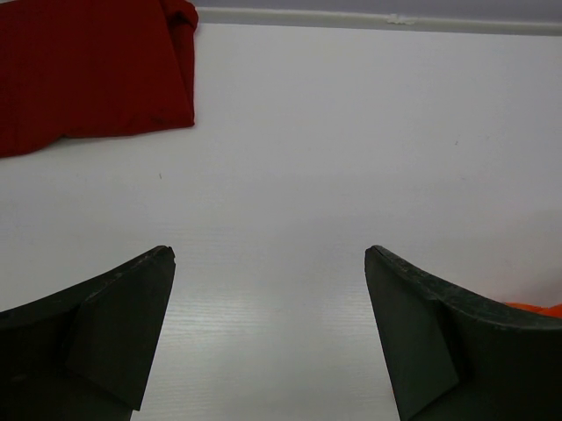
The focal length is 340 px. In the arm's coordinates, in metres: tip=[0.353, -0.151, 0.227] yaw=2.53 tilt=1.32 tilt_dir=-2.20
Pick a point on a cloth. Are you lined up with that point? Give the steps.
Cloth: at (92, 67)
Spot straight below the gripper: (262, 319)
Gap right in the picture ≈ -0.205 m
Gap up in the picture ≈ 0.277 m
Picture right, in the arm's axes = (cos(yaw), sin(yaw)) = (cos(2.53), sin(2.53)) = (-0.819, 0.574)
Picture up, in the arm's axes = (-sin(yaw), cos(yaw)) = (-0.574, -0.819)
Move = gap right * picture right + gap up * picture up = -0.205 * (-0.819, 0.574) + 0.277 * (-0.574, -0.819) = (0.009, -0.345) m
Target = tip + move = (0.353, -0.151) + (0.009, -0.345) = (0.362, -0.496) m
Length of the move = sqrt(0.009^2 + (-0.345)^2) = 0.345 m
Lined up (within 0.02 m)? 0.345 >= 0.02, so no
